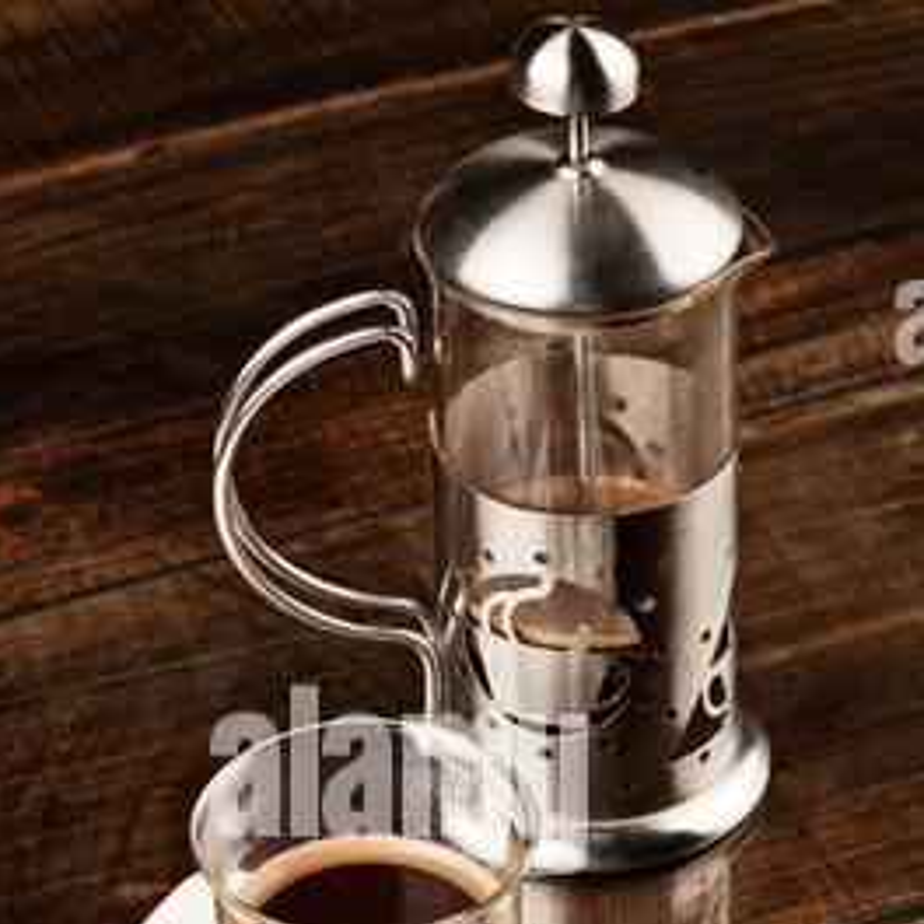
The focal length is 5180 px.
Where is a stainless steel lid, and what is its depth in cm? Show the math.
Location: (579, 194)
Edges: (460, 166), (740, 239)
Size in pixels = √((740 - 460)² + (239 - 166)²) = 289 px
True size ≈ 5.9 cm
Depth = focal length · true size / size in pixels = 5180 · 5.9 / 289 = 105.8 cm
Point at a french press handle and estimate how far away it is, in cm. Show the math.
Location: (253, 544)
Edges: (302, 316), (428, 715)
Size in pixels = √((428 - 302)² + (715 - 316)²) = 418 px
True size ≈ 9.0 cm
Depth = focal length · true size / size in pixels = 5180 · 9.0 / 418 = 111.5 cm
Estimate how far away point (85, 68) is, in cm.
141.6
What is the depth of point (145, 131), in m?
1.377
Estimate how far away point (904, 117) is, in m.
1.353
